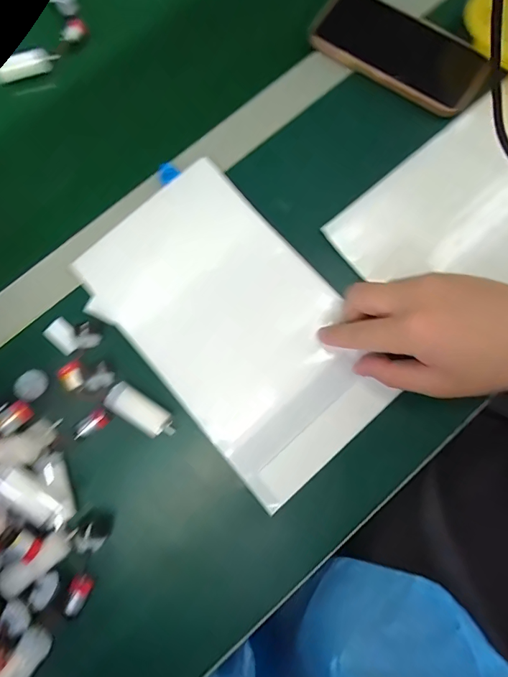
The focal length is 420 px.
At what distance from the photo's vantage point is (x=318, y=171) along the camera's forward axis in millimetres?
466

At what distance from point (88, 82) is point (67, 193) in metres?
0.157

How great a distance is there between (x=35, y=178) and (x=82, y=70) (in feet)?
0.538

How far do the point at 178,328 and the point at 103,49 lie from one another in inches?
14.99

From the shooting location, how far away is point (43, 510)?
30.2cm

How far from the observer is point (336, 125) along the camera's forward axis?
16.74 inches

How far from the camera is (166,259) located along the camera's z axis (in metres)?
0.391

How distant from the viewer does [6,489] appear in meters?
0.291

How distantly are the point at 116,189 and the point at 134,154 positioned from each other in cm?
5.8

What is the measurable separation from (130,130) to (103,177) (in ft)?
0.267

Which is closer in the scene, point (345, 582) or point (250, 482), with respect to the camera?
point (345, 582)

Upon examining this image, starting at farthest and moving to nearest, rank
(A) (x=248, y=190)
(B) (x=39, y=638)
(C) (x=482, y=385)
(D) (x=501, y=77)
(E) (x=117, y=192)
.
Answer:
(E) (x=117, y=192) → (A) (x=248, y=190) → (D) (x=501, y=77) → (B) (x=39, y=638) → (C) (x=482, y=385)

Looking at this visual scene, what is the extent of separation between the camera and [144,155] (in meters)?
0.575

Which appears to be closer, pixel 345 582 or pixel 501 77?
pixel 345 582

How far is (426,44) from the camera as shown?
0.386 metres

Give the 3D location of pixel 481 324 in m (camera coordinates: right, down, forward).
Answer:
(0.138, -0.010, 0.258)

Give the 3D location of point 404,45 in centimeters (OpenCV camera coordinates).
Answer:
(15.1, -29.6, 39.2)

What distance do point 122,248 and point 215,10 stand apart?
0.999ft

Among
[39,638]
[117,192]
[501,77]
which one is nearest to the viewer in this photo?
[39,638]

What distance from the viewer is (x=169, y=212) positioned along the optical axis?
1.239ft

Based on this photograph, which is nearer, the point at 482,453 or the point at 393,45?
the point at 482,453

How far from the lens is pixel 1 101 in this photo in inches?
19.99

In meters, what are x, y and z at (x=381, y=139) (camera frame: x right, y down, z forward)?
(0.131, -0.207, 0.412)
